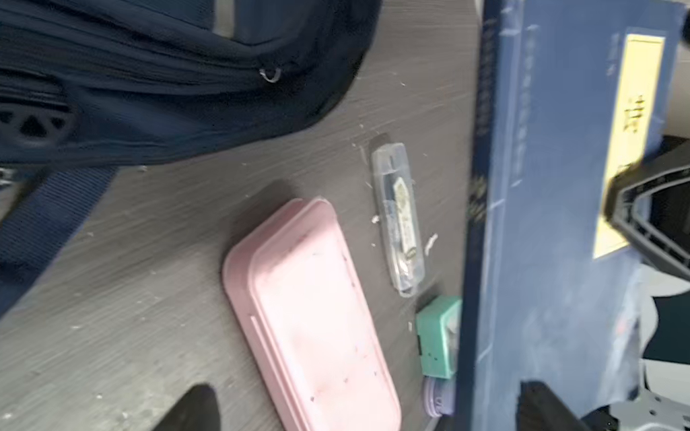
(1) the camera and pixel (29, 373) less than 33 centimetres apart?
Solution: yes
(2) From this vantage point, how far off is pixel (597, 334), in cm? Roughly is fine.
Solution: Maybe 21 centimetres.
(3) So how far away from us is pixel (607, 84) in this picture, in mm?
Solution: Close to 164 millimetres.
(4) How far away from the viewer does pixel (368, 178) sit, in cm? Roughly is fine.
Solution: I'd estimate 41 centimetres.
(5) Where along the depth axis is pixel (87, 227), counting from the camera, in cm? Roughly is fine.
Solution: Depth: 22 centimetres.
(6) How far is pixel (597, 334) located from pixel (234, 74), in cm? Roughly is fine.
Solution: It's about 21 centimetres.
